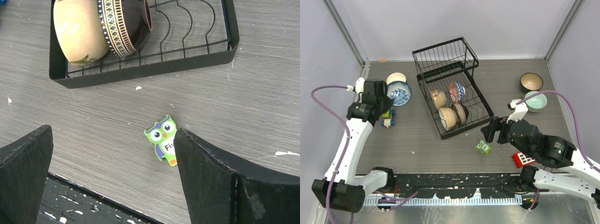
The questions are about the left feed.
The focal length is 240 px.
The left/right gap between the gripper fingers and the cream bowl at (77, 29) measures 5 cm left.
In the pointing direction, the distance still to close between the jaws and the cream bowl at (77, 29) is 22 cm.
